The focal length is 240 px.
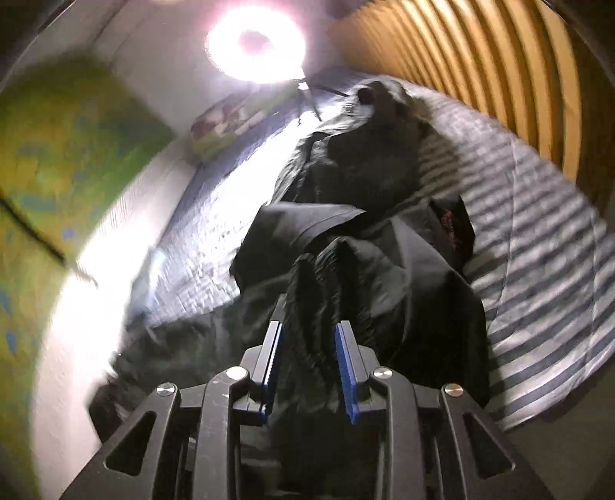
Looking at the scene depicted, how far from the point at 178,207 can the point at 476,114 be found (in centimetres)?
153.1

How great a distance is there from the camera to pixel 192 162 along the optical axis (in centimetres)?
169.2

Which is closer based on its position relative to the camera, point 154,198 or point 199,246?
point 199,246

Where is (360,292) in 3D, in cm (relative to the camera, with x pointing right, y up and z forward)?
(3.7, -1.8, 16.0)

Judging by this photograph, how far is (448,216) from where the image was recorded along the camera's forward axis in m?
0.194

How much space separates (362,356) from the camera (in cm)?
8.7

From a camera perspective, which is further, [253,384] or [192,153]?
[192,153]

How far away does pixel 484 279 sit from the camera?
175 millimetres

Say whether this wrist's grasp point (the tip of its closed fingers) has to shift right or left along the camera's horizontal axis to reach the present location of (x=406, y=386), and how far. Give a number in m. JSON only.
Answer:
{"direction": "right", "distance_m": 0.031}

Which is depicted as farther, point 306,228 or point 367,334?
point 306,228

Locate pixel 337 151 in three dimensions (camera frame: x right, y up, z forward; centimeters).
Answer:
(4.2, 15.6, 29.6)

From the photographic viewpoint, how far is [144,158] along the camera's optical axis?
3.922 feet

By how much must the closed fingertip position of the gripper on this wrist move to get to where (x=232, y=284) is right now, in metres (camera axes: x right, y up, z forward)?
(-0.142, 0.002, 0.304)

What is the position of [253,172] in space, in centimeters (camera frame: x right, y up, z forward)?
(-16.9, 29.6, 69.8)

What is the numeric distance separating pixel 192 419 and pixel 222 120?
1.678 m

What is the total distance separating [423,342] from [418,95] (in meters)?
0.545

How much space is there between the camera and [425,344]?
12.5 cm

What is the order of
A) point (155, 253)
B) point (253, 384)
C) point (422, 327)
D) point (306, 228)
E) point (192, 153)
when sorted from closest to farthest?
point (253, 384), point (422, 327), point (306, 228), point (155, 253), point (192, 153)

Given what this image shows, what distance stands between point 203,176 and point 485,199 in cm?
145.5

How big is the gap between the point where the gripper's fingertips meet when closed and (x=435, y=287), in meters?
0.082

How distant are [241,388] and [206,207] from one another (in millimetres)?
872

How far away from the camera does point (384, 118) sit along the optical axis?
0.942 feet

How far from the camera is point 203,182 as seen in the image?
3.953 feet

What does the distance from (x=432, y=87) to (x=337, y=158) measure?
0.379m

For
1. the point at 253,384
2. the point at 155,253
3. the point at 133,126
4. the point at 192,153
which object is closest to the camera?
the point at 253,384

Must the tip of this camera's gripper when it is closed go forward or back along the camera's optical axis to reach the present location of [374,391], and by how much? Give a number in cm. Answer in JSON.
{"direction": "back", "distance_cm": 5.9}

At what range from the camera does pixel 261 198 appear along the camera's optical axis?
550mm
